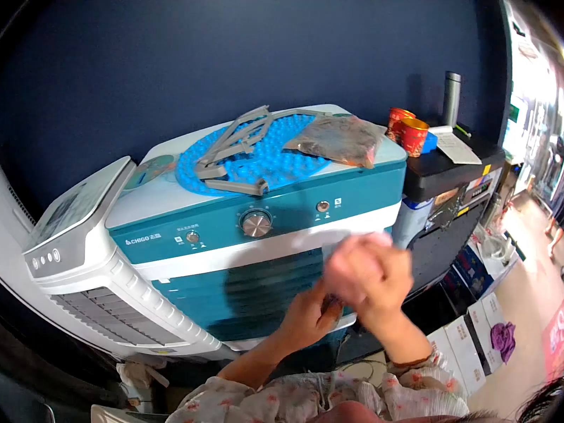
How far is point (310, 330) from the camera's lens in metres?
0.254

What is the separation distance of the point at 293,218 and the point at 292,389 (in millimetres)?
282

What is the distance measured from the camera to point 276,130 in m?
0.457

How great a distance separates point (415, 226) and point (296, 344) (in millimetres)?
422

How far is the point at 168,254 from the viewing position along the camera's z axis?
354 mm

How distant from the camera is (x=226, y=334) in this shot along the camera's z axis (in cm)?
62.7

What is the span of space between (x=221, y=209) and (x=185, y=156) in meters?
0.205

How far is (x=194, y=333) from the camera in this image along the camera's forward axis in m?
0.693

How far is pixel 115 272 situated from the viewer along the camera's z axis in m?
0.394

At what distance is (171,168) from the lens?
41.5cm

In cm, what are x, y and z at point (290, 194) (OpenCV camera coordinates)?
(1.3, -2.5, 32.7)

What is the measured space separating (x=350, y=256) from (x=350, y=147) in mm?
176

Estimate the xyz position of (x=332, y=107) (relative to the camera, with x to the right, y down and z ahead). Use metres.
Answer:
(0.139, -0.288, 0.540)

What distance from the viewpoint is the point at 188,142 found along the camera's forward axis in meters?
0.497

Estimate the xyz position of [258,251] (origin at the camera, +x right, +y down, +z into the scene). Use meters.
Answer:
(-0.042, 0.073, 0.387)

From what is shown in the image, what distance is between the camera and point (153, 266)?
393 millimetres
